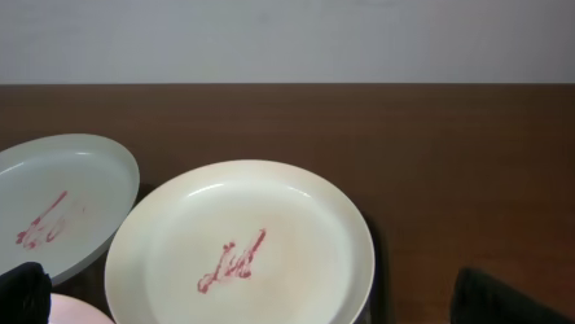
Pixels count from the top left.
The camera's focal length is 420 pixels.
Q1. 0.7m — is the spot at (548, 280) closer than that to the camera?
A1. yes

Q2. How far does the camera sit from the spot at (112, 110)? No need to be exact.
A2. 0.56m

Q3. Is the spot at (539, 65) less than 0.3m out from the lens?
A3. no

Q4. What distance is the spot at (75, 263) from the camera at? No need to be exact.
A4. 0.30m

Q5. how far away is the spot at (422, 160) from the camera in this shot
No need to be exact.
A5. 0.45m

Q6. Estimate the distance between the camera and the spot at (198, 126). No need to be exact.
A6. 0.52m

Q7. Distance between the spot at (548, 280) and the spot at (75, 263) please
No need to be exact.
A7. 0.34m

